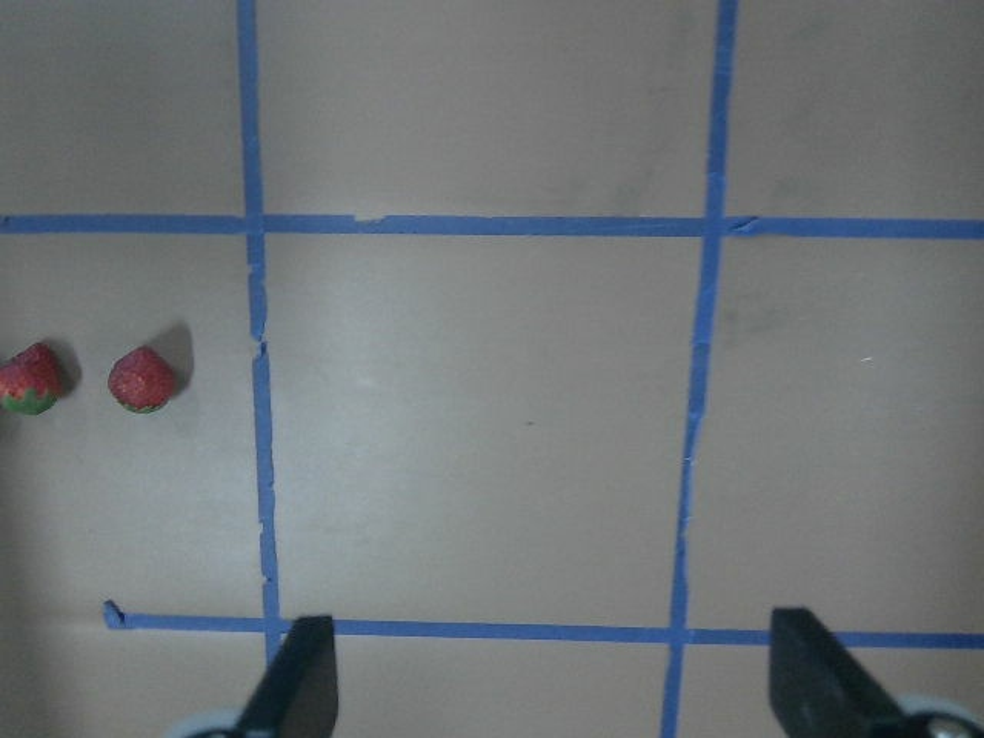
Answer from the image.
Relative to the end effector, the strawberry at x=142, y=377 falls on the left.
The strawberry at x=142, y=377 lies at roughly 37.5 cm from the camera.
